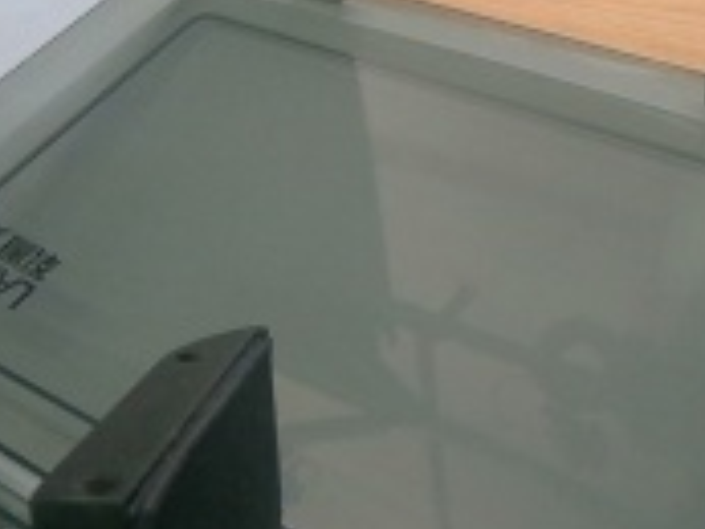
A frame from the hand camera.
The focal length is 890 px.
Report the depth value at the surface at (x=641, y=522).
[a] 5 centimetres
[b] 13 centimetres
[c] 8 centimetres
[d] 3 centimetres
Answer:
b
how far away is the surface at (x=474, y=437) from the surface at (x=291, y=254)
[a] 6 centimetres
[b] 3 centimetres
[c] 11 centimetres
[d] 2 centimetres
Answer:
a
Is the surface at (x=605, y=343) nearer to the camera than the surface at (x=291, y=254), or the other way round?
[a] the surface at (x=605, y=343)
[b] the surface at (x=291, y=254)
Answer:
a
Would you say the surface at (x=474, y=437) or the surface at (x=548, y=63) is farther from the camera?
[a] the surface at (x=548, y=63)
[b] the surface at (x=474, y=437)
Answer:
a
